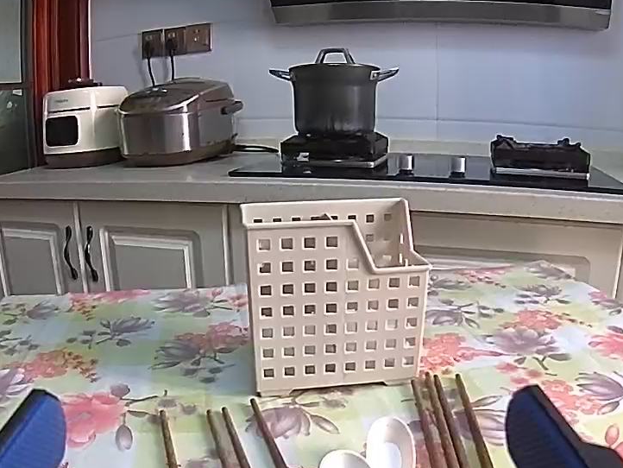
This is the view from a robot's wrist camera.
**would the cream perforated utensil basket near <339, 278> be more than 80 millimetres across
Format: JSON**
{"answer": true}

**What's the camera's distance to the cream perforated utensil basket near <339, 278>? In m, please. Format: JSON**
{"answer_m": 0.408}

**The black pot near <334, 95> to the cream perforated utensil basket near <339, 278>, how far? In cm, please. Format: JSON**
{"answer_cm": 79.1}

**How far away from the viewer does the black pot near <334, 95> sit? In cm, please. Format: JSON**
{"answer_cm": 111.7}

